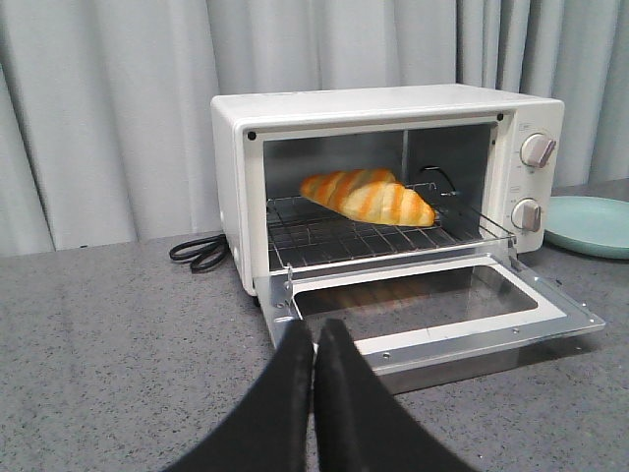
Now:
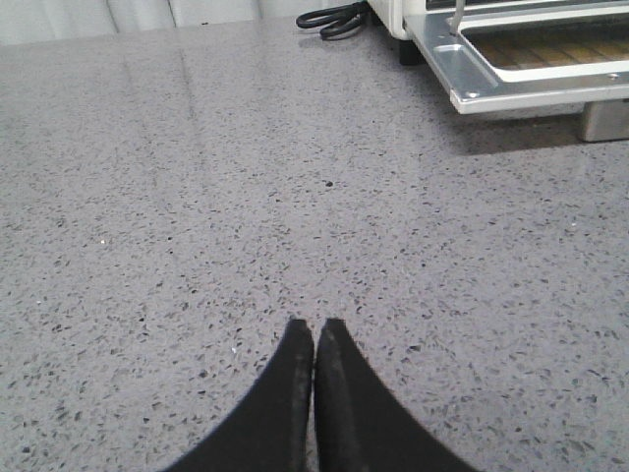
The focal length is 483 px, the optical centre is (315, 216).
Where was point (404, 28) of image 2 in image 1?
[253, 287]
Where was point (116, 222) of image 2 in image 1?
out of view
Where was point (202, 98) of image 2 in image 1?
[83, 353]
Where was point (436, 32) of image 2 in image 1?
[276, 301]
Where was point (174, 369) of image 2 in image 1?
out of view
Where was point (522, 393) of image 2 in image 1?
out of view
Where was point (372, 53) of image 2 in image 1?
[233, 291]
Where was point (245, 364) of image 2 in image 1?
out of view
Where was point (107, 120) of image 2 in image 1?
out of view
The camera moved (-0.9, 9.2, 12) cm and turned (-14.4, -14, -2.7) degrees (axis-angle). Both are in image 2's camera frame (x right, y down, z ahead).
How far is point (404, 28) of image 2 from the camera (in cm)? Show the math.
Match in image 1: (253, 287)
Lens distortion: small
Without the rotation = (253, 287) rotated by (14.4, 14, 2.7) degrees = (372, 164)
Shift in y = 164 - 28 = 136 px
Pixels from centre = 164 - 216 = -52 px
Depth = (focal length * move down - pixels from centre * move ahead) / shift = (483 * 9.2 - (-52) * 12) / 136 = (4443.6 - (-624)) / 136 = 5067.6 / 136 = 37.3 cm
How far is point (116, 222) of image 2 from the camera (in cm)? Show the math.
Match in image 1: out of view, so can't triangulate
Depth by eye ≈ 25.1 cm
